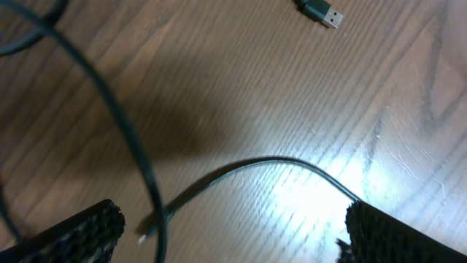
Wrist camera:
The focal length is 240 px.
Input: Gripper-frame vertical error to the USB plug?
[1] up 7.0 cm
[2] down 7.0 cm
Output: 1
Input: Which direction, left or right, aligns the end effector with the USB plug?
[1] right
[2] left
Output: 1
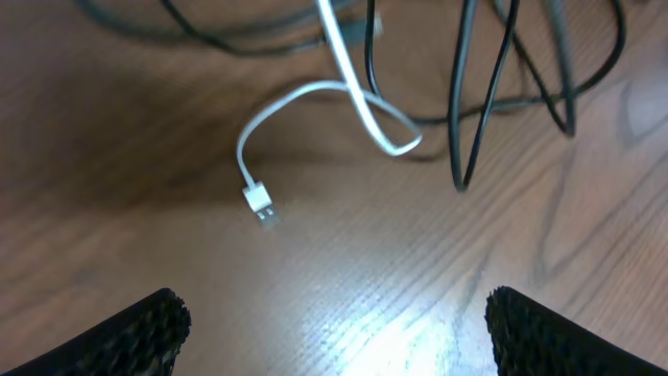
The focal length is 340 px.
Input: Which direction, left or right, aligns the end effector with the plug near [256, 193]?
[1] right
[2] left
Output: 2
